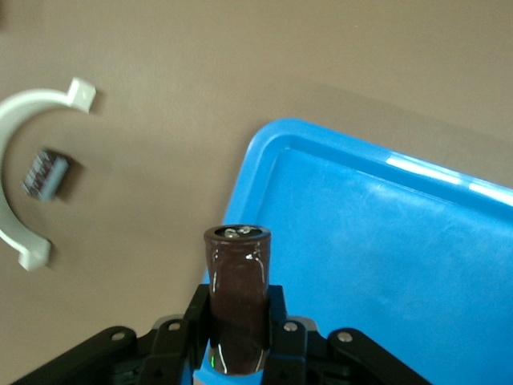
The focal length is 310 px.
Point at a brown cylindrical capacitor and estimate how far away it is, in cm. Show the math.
Pixel: (237, 248)
Opposite edges: (210, 299), (268, 299)
Size in the image = 268 - 210 = 58 px
Real size ~ 2.5 cm
Distance = focal length * real size / size in the image = 310 * 2.5 / 58 = 13.4 cm
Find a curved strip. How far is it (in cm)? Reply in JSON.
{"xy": [24, 104], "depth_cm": 30.6}
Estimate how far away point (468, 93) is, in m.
0.27
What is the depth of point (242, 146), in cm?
30.3
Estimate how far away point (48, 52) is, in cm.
32.0
